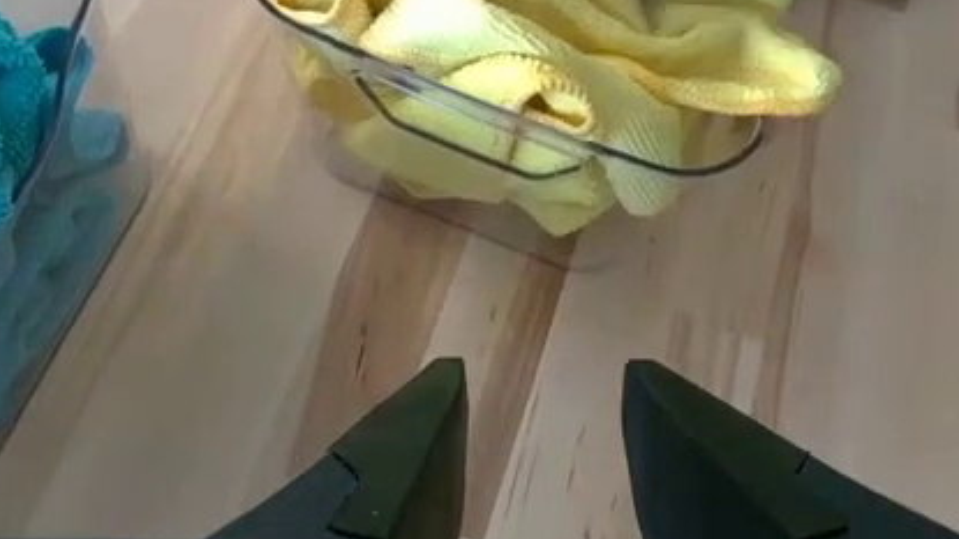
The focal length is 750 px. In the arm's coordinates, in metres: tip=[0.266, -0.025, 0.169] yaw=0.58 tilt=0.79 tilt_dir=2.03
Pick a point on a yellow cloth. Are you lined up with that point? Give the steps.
Yellow cloth: pixel (509, 19)
Going straight down, the gripper lands at: (458, 529)
Gap right in the image ≈ 0.001 m
Gap up in the image ≈ 0.114 m
Image right, in the arm's axes = (cos(yaw), sin(yaw)) = (cos(0.58), sin(0.58)) = (0.836, 0.548)
Image up, in the arm's axes = (-sin(yaw), cos(yaw)) = (-0.548, 0.836)
Move = gap right · image right + gap up · image up = 0.001 · (0.836, 0.548) + 0.114 · (-0.548, 0.836) = (-0.062, 0.096) m
New position = tip + move = (0.266, -0.025) + (-0.062, 0.096) = (0.204, 0.071) m
Distance to move = √((-0.062)² + 0.096²) = 0.114 m
Lined up (within 0.02 m)? 0.114 ≥ 0.02, so no
